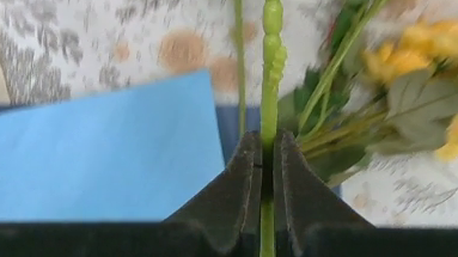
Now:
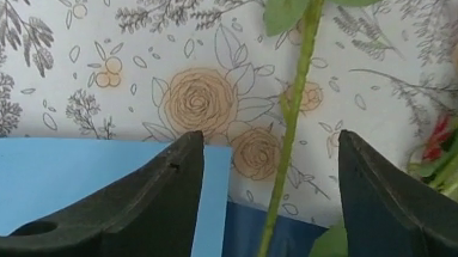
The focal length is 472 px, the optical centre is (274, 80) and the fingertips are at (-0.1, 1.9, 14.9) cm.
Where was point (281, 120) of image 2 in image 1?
[236, 49]
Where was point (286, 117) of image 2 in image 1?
[238, 47]
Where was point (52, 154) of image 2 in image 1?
[98, 104]
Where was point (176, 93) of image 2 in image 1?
[166, 51]
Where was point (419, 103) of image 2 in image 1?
[319, 17]
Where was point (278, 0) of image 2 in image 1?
out of view
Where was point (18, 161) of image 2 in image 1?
[79, 114]
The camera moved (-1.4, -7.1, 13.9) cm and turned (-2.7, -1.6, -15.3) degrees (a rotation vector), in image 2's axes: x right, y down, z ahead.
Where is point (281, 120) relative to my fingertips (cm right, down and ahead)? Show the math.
Match in image 1: (236, 49)
Lens distortion: small
With the camera's turn undone = (236, 49) rotated by (2.7, 1.6, 15.3) degrees = (261, 20)
Shift in y = 20 - 120 = -100 px
Pixels from centre = 20 - 80 = -60 px
Depth = (focal length * move down - pixels from centre * move ahead) / shift = (472 * (-7.1) - (-60) * 13.9) / (-100) = (-3351.2 - (-834)) / (-100) = -2517.2 / (-100) = 25.2 cm
Right of the camera = (x - centre x) * depth / focal length = (281 - 274) * 25.2 / 472 = 0.4 cm
Down from the camera = (y - centre y) * depth / focal length = (120 - 80) * 25.2 / 472 = 2.1 cm
From the fingertips = (right, down, depth) - fingertips = (0.4, 2.1, 25.2) - (-0.1, 1.9, 14.9) = (0.5, 0.2, 10.3) cm
Would the fingertips close on that exact spot? no
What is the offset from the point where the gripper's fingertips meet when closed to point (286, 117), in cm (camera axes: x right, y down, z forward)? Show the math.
Match in image 1: (238, 47)
Lens distortion: small
With the camera's turn undone = (238, 47) rotated by (2.7, 1.6, 15.3) degrees = (264, 18)
Shift in y = 18 - 117 = -99 px
Pixels from centre = 18 - 80 = -62 px
Depth = (focal length * move down - pixels from centre * move ahead) / shift = (472 * (-7.1) - (-62) * 13.9) / (-99) = (-3351.2 - (-861.8)) / (-99) = -2489.4 / (-99) = 25.1 cm
Right of the camera = (x - centre x) * depth / focal length = (286 - 274) * 25.1 / 472 = 0.6 cm
Down from the camera = (y - centre y) * depth / focal length = (117 - 80) * 25.1 / 472 = 2.0 cm
From the fingertips = (right, down, depth) - fingertips = (0.6, 2.0, 25.1) - (-0.1, 1.9, 14.9) = (0.7, 0.1, 10.2) cm
Would the fingertips close on that exact spot? no
